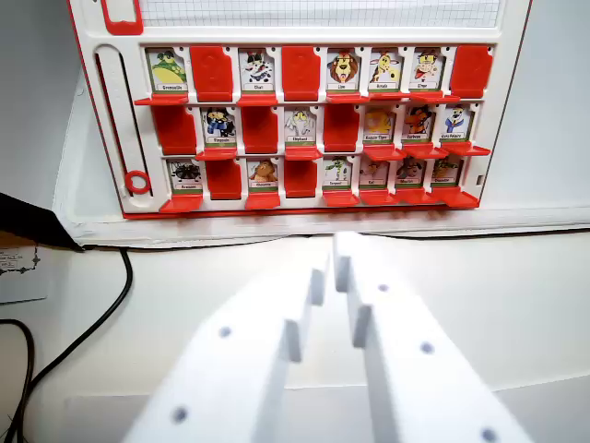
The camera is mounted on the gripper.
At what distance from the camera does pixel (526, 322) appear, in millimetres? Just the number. 268
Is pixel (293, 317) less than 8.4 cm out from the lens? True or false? true
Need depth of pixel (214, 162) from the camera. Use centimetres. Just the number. 25.8
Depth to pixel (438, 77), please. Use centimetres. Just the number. 24.5
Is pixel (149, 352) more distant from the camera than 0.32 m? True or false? false
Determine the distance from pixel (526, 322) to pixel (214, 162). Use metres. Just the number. 0.292
